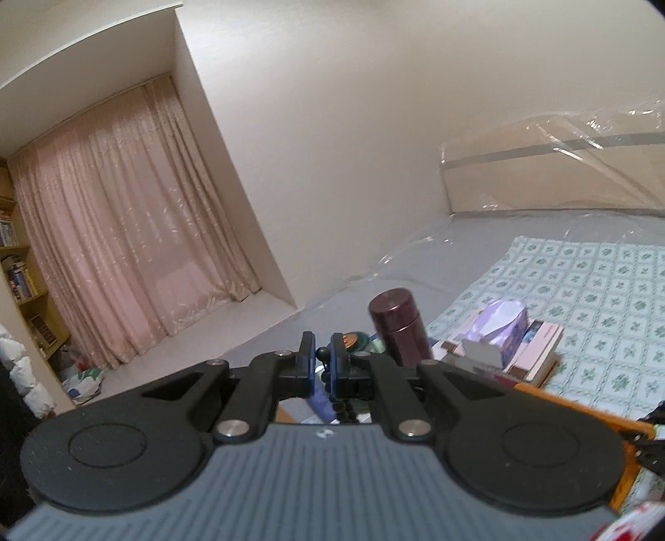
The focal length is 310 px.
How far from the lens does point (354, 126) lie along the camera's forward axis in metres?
1.564

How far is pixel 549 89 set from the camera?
1023 millimetres

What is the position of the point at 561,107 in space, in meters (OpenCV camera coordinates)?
(1.138, -0.749, 1.016)

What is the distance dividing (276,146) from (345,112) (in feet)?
1.486

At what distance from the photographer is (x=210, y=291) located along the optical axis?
200.6cm

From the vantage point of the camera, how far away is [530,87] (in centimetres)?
110.8

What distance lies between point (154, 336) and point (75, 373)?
640 mm

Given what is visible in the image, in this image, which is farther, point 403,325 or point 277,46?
point 277,46

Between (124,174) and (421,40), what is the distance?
6.847 ft

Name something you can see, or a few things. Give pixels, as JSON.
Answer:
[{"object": "black bead necklace", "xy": [345, 410]}]

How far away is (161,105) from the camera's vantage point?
1.705 metres

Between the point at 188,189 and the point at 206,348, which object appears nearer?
the point at 206,348

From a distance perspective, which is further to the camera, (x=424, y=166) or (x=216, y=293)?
(x=216, y=293)

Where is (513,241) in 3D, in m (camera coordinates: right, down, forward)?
(0.816, -0.095, 1.161)

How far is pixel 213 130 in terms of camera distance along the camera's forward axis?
135.5 cm

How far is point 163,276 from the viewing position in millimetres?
1856

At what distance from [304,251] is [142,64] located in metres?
1.541

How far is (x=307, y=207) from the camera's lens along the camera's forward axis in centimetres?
148.3
